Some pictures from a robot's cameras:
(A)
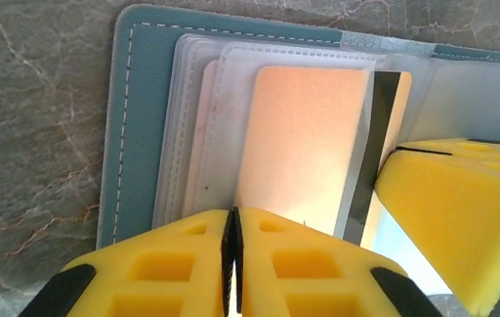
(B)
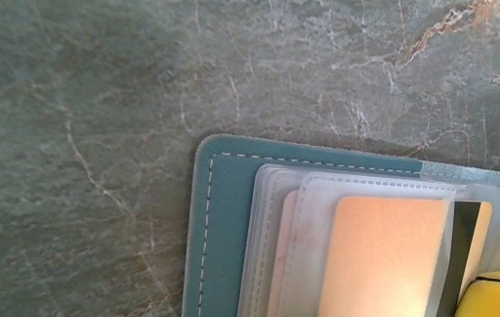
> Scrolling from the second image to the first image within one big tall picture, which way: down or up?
down
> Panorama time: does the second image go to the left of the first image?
yes
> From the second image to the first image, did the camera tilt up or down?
down
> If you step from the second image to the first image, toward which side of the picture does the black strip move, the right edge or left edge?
left edge
